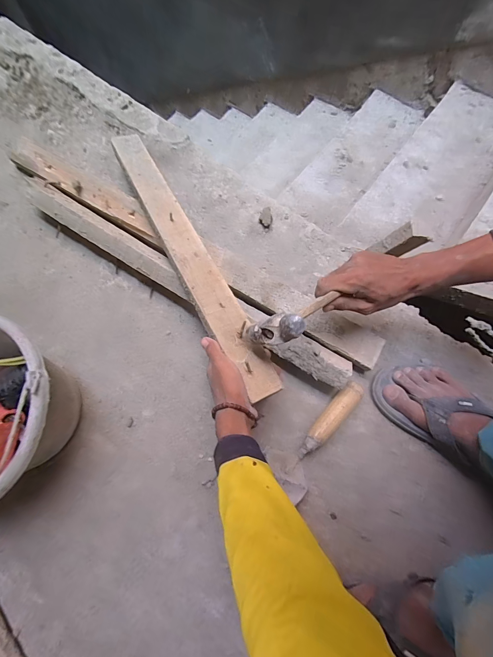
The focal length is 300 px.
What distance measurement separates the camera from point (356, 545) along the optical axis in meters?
0.431

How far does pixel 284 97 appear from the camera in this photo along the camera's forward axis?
5.080 feet

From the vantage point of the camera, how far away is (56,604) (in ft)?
1.355

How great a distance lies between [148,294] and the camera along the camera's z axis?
0.549 meters

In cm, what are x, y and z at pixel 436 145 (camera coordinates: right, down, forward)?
(64.3, -61.8, 100.0)

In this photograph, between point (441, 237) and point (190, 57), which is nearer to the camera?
point (441, 237)

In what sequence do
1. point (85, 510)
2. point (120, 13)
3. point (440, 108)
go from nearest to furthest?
point (85, 510) → point (440, 108) → point (120, 13)

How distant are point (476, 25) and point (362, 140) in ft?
1.420

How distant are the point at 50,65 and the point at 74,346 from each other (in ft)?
2.211

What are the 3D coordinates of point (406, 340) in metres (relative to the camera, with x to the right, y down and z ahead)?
(0.284, 0.022, 0.525)

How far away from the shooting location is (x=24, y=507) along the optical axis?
442 millimetres

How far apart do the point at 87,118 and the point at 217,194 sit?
0.357m

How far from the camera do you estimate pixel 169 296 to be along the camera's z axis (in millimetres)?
545

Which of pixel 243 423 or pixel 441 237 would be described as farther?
pixel 441 237

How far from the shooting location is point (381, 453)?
475 millimetres

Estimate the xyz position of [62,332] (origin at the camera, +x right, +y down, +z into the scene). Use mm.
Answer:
(-330, 8, 531)

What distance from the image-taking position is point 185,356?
1.702 feet

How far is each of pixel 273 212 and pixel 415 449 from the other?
49.9 cm

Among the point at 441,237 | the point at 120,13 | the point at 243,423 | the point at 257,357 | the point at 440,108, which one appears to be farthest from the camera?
the point at 120,13

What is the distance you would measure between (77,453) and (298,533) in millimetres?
374

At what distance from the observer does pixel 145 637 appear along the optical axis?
1.325 ft

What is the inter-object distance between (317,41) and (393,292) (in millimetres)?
1471

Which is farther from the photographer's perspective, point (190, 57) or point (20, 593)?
point (190, 57)
